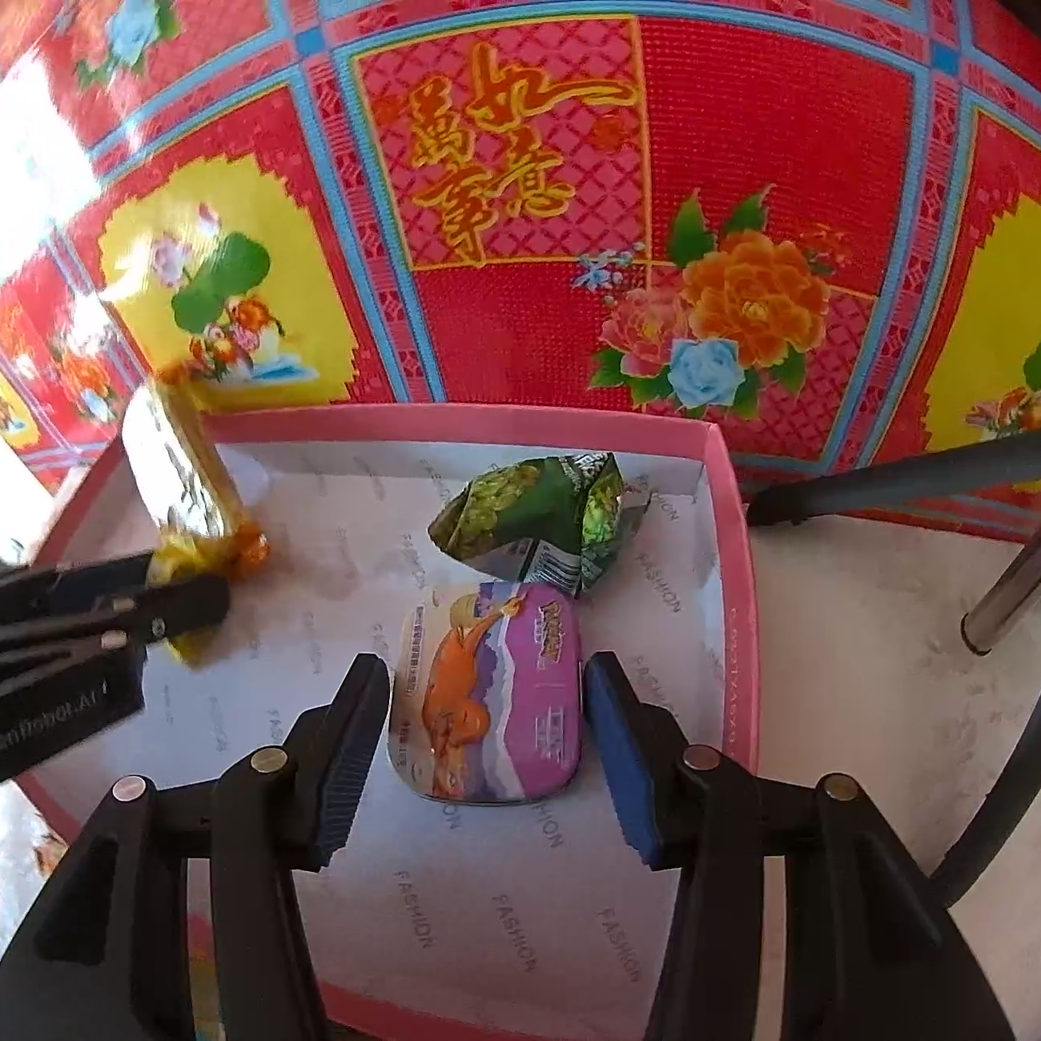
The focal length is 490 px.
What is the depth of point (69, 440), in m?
0.240
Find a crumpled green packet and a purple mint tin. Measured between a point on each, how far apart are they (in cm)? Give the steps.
Crumpled green packet: at (540, 516), depth ≈ 12.5 cm
Purple mint tin: at (488, 693), depth ≈ 11.4 cm
Offset in the image plane ≈ 4.4 cm
Depth offset = 12.5 − 11.4 = 1.1 cm
Total distance = √(offset in the image plane² + depth offset²) = √(4.4² + 1.1²) = 4.5 cm
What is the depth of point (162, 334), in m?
0.158
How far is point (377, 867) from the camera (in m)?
0.106
